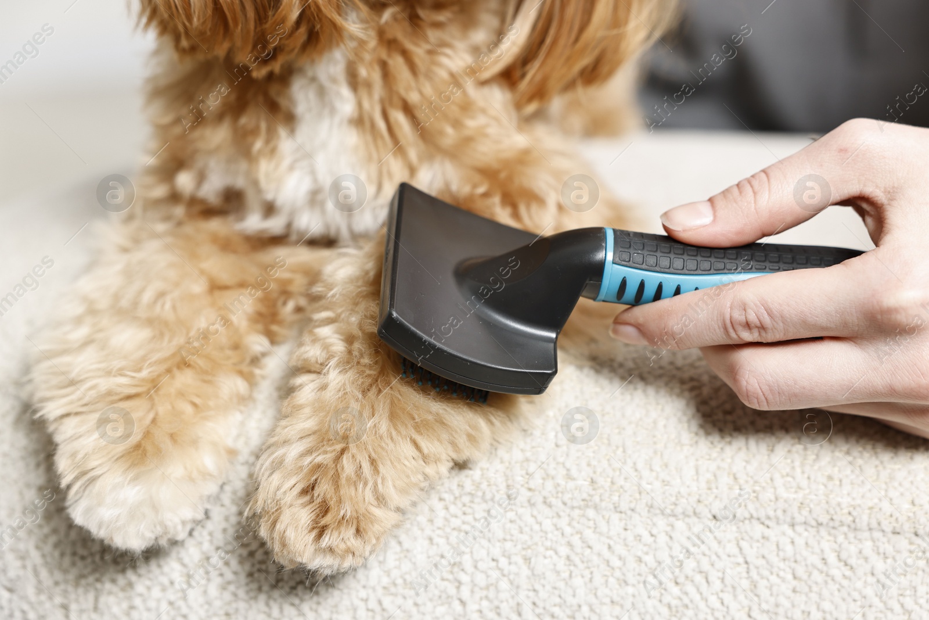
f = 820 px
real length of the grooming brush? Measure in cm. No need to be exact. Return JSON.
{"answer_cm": 15}

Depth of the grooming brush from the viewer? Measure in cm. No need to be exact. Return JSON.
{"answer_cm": 26}

